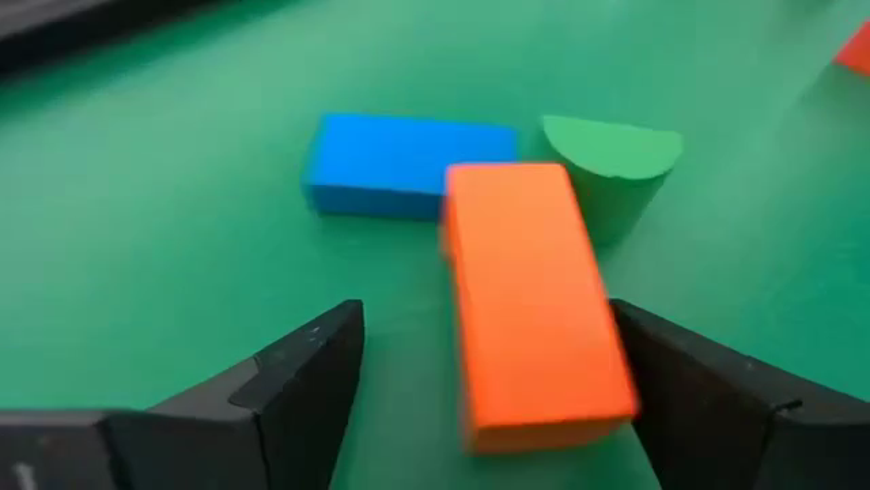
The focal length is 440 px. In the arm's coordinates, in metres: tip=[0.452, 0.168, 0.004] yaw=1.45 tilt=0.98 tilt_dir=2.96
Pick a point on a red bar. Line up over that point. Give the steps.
Red bar: at (529, 294)
Going straight down, the gripper lands at: (479, 326)
Error right in the picture ≈ 0.008 m
Error up in the picture ≈ -0.002 m
Picture right, in the arm's axes = (cos(yaw), sin(yaw)) = (cos(1.45), sin(1.45)) = (0.121, 0.993)
Picture up, in the arm's axes = (-sin(yaw), cos(yaw)) = (-0.993, 0.121)
Move = error right × picture right + error up × picture up = 0.008 × (0.121, 0.993) + (-0.002) × (-0.993, 0.121) = (0.003, 0.008) m
New position = tip + move = (0.452, 0.168) + (0.003, 0.008) = (0.455, 0.176) m
Length of the move = √(0.003² + 0.008²) = 0.009 m
Lined up before moving (within 0.02 m)? 0.009 < 0.02, so yes
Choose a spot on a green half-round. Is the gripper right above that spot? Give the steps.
Green half-round: at (613, 155)
Going straight down, the gripper lands at: (479, 326)
Error right in the picture ≈ 0.034 m
Error up in the picture ≈ 0.037 m
Picture right, in the arm's axes = (cos(yaw), sin(yaw)) = (cos(1.45), sin(1.45)) = (0.121, 0.993)
Picture up, in the arm's axes = (-sin(yaw), cos(yaw)) = (-0.993, 0.121)
Move = error right × picture right + error up × picture up = 0.034 × (0.121, 0.993) + 0.037 × (-0.993, 0.121) = (-0.033, 0.038) m
New position = tip + move = (0.452, 0.168) + (-0.033, 0.038) = (0.419, 0.206) m
Length of the move = √((-0.033)² + 0.038²) = 0.050 m
Lined up (within 0.02 m)? 0.050 ≥ 0.02, so no
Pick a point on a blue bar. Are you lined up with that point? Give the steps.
Blue bar: at (401, 162)
Going straight down, the gripper lands at: (479, 326)
Error right in the picture ≈ -0.021 m
Error up in the picture ≈ 0.049 m
Picture right, in the arm's axes = (cos(yaw), sin(yaw)) = (cos(1.45), sin(1.45)) = (0.121, 0.993)
Picture up, in the arm's axes = (-sin(yaw), cos(yaw)) = (-0.993, 0.121)
Move = error right × picture right + error up × picture up = -0.021 × (0.121, 0.993) + 0.049 × (-0.993, 0.121) = (-0.051, -0.015) m
New position = tip + move = (0.452, 0.168) + (-0.051, -0.015) = (0.401, 0.153) m
Length of the move = √((-0.051)² + (-0.015)²) = 0.053 m
Lined up (within 0.02 m)? 0.053 ≥ 0.02, so no
